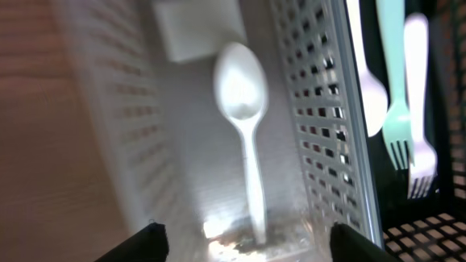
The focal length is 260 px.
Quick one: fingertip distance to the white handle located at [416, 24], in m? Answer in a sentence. The white handle located at [416, 24] is located 0.22 metres from the end effector's fingertips.
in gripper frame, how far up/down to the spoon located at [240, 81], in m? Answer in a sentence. The up/down move of the end effector in its own frame that lines it up with the spoon located at [240, 81] is 0.03 metres up.
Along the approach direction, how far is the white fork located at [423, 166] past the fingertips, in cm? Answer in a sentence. In the pointing direction, the distance still to close between the jaws and the white fork located at [423, 166] is 13 centimetres.
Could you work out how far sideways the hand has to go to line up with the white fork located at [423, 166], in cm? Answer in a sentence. To line the gripper up with the white fork located at [423, 166], it needs to move 16 centimetres to the right.
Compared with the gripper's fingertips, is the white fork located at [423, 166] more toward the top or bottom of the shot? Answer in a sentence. The white fork located at [423, 166] is nearer the top of the shot than the gripper's fingertips.
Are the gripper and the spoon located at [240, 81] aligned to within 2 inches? yes
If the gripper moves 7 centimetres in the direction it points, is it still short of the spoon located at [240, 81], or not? yes
